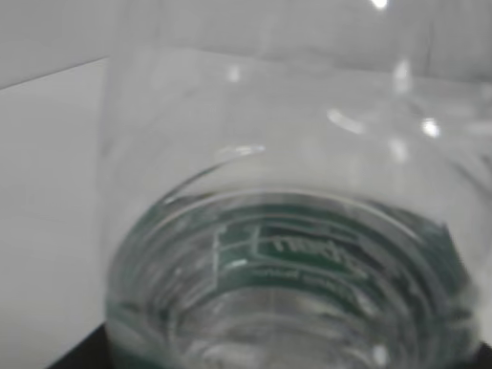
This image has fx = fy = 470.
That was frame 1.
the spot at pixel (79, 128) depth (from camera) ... 0.358 m
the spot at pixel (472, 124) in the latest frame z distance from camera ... 0.396 m
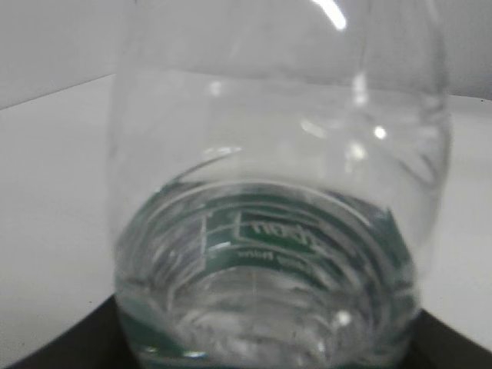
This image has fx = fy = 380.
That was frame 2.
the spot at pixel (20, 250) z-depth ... 0.204 m
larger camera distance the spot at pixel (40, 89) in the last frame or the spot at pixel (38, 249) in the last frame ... The spot at pixel (40, 89) in the last frame
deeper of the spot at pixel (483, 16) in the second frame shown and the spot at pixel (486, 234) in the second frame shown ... The spot at pixel (483, 16) in the second frame shown
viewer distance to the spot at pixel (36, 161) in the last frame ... 0.300 m
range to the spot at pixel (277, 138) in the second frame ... 0.361 m
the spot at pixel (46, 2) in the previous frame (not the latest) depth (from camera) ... 0.479 m
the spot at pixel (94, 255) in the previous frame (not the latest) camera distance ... 0.223 m
